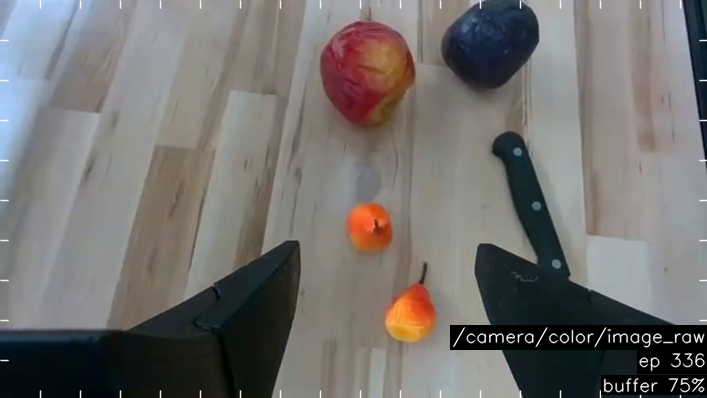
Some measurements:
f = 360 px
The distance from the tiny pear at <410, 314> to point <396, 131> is 0.13 m.
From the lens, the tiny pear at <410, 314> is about 0.21 m away.
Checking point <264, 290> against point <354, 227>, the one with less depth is point <264, 290>.
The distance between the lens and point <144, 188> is 0.24 m.
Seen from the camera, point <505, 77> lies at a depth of 0.25 m.
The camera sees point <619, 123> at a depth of 0.27 m.
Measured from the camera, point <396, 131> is 0.26 m away.
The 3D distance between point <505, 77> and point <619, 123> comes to 0.10 m.
